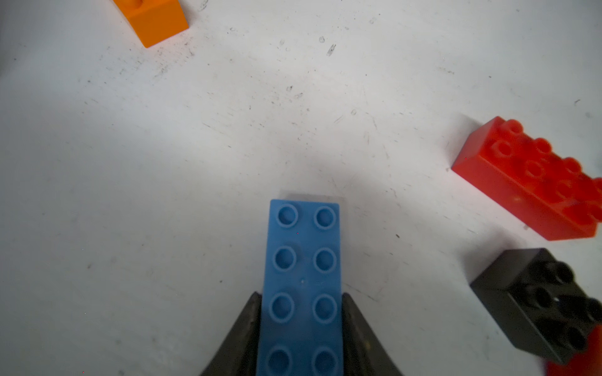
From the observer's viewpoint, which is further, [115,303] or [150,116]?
[150,116]

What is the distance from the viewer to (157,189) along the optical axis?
111 millimetres

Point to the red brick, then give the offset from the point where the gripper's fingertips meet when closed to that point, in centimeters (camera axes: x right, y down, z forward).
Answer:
[534,182], offset (11.9, -5.1, 1.2)

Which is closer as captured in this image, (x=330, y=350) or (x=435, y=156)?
(x=330, y=350)

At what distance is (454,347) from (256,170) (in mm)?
126

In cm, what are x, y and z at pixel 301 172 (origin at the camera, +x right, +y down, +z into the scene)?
(0.1, -0.6, 12.0)

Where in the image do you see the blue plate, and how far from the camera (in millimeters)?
(305,248), 87 millimeters

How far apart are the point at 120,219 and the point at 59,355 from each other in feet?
0.178

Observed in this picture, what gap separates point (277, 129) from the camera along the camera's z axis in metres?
0.127

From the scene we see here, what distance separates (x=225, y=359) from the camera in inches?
2.42

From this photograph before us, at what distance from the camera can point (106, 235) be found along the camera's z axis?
10.3cm

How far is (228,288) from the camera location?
10.0cm

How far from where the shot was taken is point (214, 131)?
4.88 inches

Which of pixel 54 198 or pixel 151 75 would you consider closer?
pixel 54 198

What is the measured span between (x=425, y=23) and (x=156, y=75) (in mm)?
199

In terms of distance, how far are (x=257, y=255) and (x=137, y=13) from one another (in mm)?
146

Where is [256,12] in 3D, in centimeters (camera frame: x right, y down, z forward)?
(-3.2, -11.8, 15.6)

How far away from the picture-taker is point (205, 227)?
0.107 meters

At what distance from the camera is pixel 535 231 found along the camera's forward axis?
119 mm
